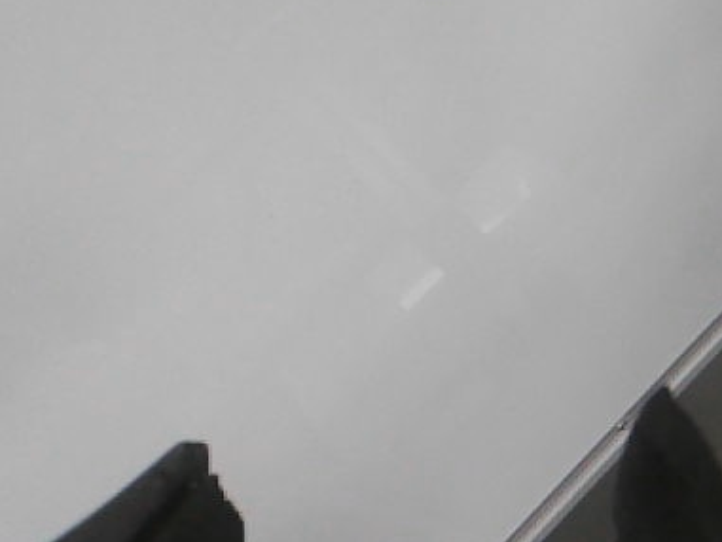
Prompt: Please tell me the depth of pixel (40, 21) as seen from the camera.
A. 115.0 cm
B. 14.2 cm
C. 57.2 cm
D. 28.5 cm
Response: D

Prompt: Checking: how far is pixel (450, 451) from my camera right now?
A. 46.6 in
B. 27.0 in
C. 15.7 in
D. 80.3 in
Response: C

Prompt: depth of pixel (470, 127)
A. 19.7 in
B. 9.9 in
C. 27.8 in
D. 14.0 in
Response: D

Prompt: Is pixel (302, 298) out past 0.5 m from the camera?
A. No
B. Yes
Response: A

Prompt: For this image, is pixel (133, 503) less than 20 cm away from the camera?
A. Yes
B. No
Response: A

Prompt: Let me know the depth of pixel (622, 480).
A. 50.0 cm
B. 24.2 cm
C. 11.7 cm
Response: C

